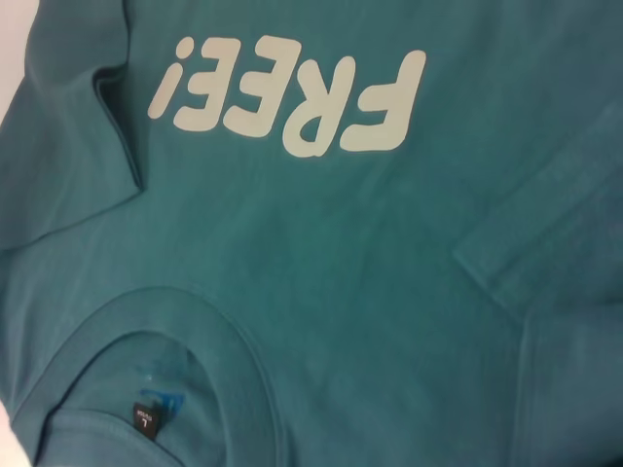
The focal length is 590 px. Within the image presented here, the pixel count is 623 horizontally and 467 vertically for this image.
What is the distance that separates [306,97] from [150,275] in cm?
12.8

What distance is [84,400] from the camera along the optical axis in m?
0.33

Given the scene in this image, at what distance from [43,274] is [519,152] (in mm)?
299

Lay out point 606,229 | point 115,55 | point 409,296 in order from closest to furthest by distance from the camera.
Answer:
point 606,229
point 409,296
point 115,55

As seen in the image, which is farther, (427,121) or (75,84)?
(75,84)

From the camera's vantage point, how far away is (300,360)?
25.8 cm

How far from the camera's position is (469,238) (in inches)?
9.01

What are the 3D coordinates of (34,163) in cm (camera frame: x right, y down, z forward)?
(-19.1, -4.9, 40.2)

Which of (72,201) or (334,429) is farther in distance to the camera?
(72,201)

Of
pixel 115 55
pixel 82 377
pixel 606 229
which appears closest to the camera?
pixel 606 229

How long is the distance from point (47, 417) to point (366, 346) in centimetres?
20.9

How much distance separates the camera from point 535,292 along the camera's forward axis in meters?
0.21

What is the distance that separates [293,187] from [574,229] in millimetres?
128

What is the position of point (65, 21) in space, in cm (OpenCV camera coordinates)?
(-17.4, -14.9, 41.3)

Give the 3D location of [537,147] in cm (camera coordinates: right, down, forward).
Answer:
(8.3, -3.3, 22.3)

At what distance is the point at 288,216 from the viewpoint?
0.919 ft

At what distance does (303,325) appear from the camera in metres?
0.26

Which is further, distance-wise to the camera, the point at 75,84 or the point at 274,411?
the point at 75,84

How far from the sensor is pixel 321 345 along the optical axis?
254 millimetres

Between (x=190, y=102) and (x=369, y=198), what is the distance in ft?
0.46

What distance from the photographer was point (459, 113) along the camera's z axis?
24.3 cm

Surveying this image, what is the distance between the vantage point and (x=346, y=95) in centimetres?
27.8

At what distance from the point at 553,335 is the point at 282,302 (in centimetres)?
11.7
